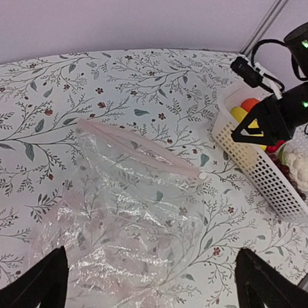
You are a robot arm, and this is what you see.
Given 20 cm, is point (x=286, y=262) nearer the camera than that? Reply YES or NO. NO
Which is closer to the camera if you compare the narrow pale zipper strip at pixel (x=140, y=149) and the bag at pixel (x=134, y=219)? Looks like the bag.
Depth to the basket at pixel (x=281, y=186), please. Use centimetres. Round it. About 36 cm.
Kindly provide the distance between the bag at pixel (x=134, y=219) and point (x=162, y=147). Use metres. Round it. 0.15 m or so.
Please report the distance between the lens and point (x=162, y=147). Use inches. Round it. Estimated at 16 in.
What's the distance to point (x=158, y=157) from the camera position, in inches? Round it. It's about 16 in away.
